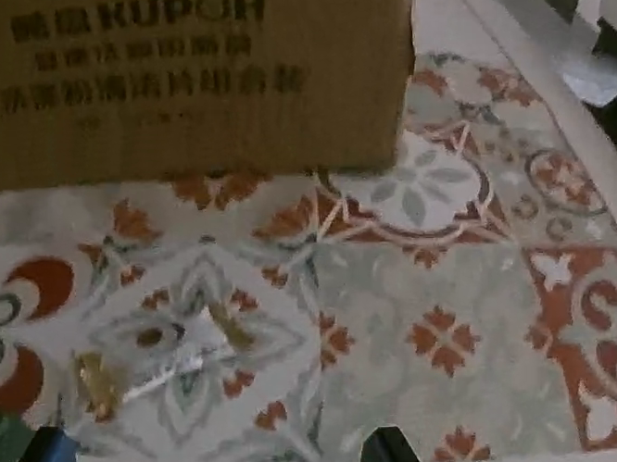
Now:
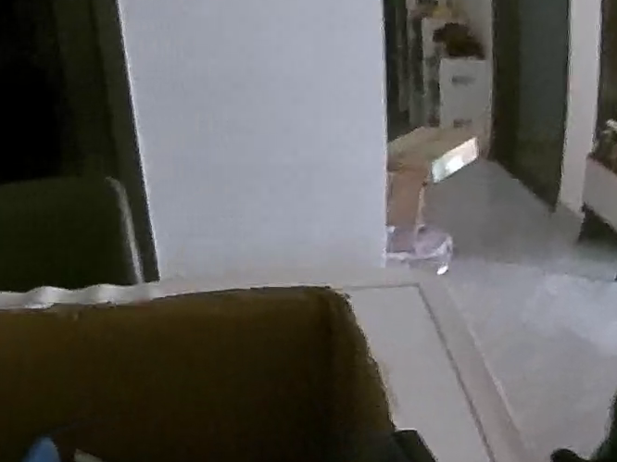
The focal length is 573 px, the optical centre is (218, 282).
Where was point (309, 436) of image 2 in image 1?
out of view
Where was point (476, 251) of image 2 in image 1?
hidden
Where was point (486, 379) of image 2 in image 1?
[499, 15]
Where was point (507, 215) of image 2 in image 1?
[522, 20]
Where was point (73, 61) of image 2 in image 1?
out of view
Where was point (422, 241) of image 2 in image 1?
hidden
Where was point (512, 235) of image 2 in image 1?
[526, 38]
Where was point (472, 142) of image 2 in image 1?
out of view
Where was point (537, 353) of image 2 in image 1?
hidden
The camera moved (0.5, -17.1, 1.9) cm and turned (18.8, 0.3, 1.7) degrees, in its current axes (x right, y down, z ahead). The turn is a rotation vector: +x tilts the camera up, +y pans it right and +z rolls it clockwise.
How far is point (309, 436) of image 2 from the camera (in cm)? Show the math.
Match in image 1: out of view, so can't triangulate
Depth by eye ~ 34.5 cm
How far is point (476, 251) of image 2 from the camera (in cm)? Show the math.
Match in image 1: hidden, so can't triangulate
Depth by eye ~ 218.5 cm
